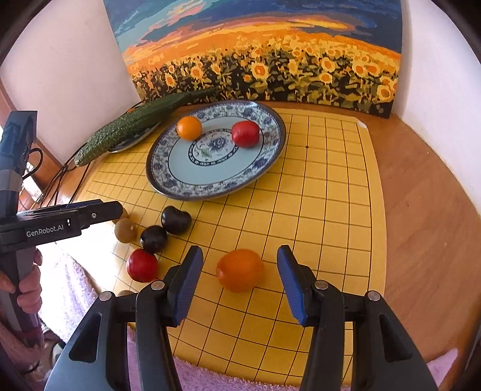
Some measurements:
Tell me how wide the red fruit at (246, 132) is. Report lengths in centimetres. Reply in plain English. The estimated width of the red fruit at (246, 132) is 3.0 cm.
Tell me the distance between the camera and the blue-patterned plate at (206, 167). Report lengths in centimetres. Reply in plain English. From where the picture was taken, the blue-patterned plate at (206, 167) is about 20.3 cm away.
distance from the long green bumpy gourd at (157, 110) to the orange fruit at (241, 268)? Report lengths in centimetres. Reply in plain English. The actual distance between the long green bumpy gourd at (157, 110) and the orange fruit at (241, 268) is close to 26.1 cm.
